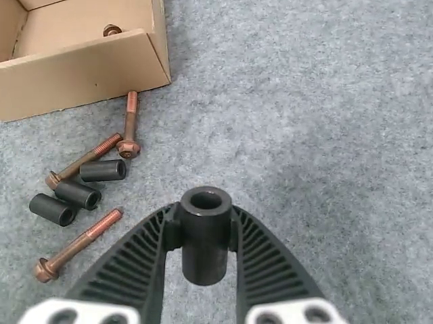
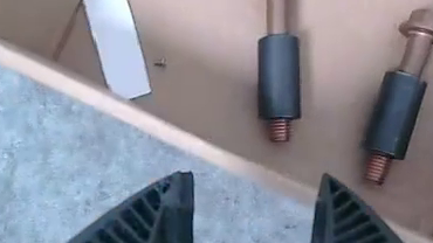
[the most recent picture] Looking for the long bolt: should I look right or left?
Right.
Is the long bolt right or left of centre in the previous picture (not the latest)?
Left.
